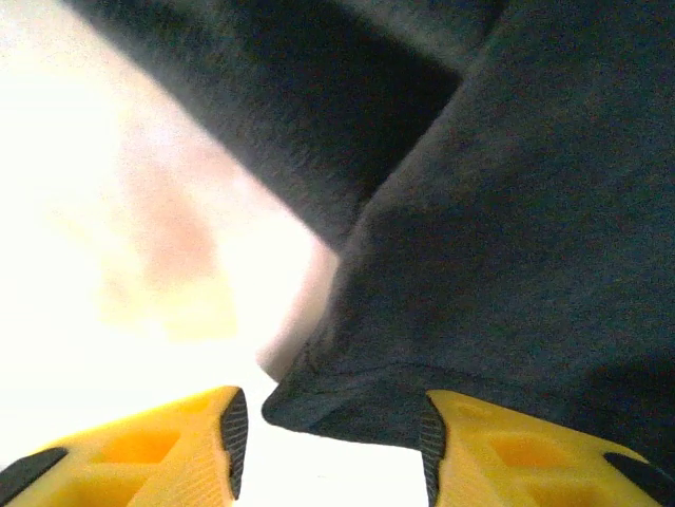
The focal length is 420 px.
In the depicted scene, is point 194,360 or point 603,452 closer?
point 603,452

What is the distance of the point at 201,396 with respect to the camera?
0.275ft

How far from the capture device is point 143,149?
7.8 cm

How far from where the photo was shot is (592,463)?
6.1 cm

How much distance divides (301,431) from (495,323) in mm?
62

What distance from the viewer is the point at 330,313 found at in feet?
0.33

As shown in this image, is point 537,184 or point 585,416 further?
point 585,416

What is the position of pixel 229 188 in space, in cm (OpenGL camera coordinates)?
(-2.1, 1.4, -8.6)

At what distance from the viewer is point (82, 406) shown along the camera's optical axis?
0.345 feet

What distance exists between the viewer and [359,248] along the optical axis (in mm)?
91

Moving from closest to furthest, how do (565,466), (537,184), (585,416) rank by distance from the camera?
(565,466)
(537,184)
(585,416)

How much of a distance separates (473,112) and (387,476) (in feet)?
0.44

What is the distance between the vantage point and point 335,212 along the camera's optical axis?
8.7cm

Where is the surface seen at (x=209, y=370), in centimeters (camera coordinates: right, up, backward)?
(-3.2, -3.0, -10.9)

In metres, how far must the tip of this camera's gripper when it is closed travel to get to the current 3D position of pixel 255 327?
0.03

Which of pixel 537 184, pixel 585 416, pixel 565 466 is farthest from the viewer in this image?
pixel 585 416

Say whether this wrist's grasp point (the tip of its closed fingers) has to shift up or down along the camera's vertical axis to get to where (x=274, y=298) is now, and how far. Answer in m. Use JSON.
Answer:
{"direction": "up", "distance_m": 0.024}

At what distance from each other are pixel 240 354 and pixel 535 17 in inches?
3.77

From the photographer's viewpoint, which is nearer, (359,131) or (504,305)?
(359,131)

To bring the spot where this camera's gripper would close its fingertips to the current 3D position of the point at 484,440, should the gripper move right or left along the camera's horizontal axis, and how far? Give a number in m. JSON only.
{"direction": "right", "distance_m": 0.025}

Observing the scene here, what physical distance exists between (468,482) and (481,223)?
0.05m

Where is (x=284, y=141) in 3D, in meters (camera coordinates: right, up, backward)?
(-0.009, 0.021, -0.077)

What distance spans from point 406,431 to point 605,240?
0.08m

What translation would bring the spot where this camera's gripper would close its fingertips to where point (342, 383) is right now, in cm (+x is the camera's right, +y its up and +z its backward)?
(0.2, 0.1, -1.4)

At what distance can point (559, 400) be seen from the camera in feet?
0.44

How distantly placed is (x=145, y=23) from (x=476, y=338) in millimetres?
101

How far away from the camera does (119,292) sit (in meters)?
0.09
